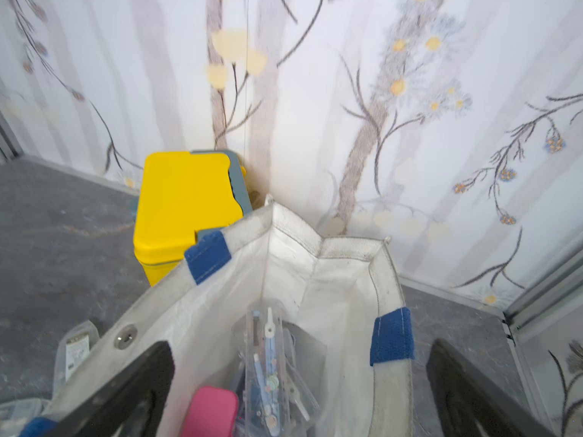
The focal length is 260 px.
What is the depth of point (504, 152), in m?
0.36
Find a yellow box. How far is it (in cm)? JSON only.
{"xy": [188, 203], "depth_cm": 40.5}
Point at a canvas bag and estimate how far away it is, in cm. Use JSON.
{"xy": [332, 277], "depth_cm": 27.7}
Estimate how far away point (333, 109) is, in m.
0.40
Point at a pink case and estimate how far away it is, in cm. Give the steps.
Position in the image: (208, 428)
Opposite edges: (186, 415), (234, 422)
Span in pixels = √((234 − 186)² + (422 − 415)²) = 49 px
Actual span ≈ 4.9 cm
Distance from the camera = focal length × actual span / span in pixels = 260 × 4.9 / 49 = 26.0 cm
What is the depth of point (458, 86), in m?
0.34
